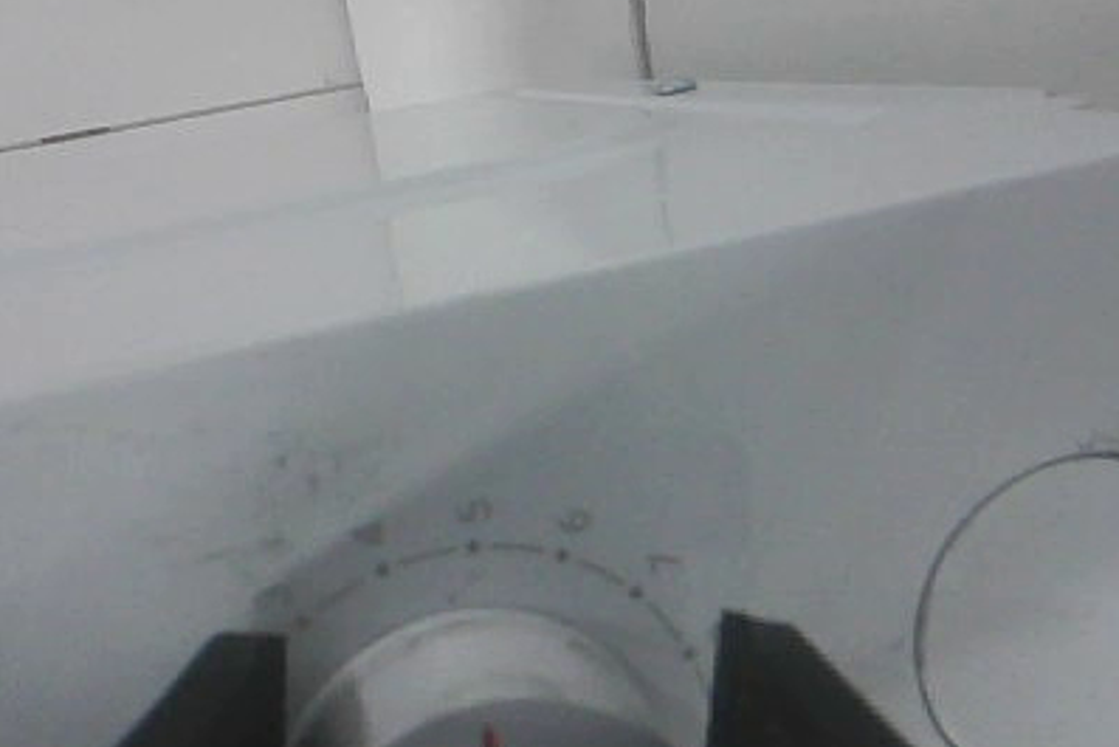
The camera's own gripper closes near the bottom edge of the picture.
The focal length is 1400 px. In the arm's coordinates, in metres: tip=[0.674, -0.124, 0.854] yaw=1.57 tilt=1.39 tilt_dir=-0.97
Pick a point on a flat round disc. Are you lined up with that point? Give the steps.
Flat round disc: at (1072, 618)
Where the gripper would land, going straight down: (495, 740)
Error right in the image ≈ -0.004 m
Error up in the image ≈ -0.011 m (as if seen from straight overhead; perspective puts the point's pixel above the landing spot)
Image right, in the arm's axes = (cos(yaw), sin(yaw)) = (cos(1.57), sin(1.57)) = (0.001, 1.000)
Image up, in the arm's axes = (-sin(yaw), cos(yaw)) = (-1.000, 0.001)
Move = error right · image right + error up · image up = -0.004 · (0.001, 1.000) + (-0.011) · (-1.000, 0.001) = (0.011, -0.004) m
Goal = tip + move = (0.674, -0.124) + (0.011, -0.004) = (0.685, -0.128) m
Length of the move = √(0.011² + (-0.004)²) = 0.012 m
Lined up (within 0.02 m)? 0.012 < 0.02, so yes
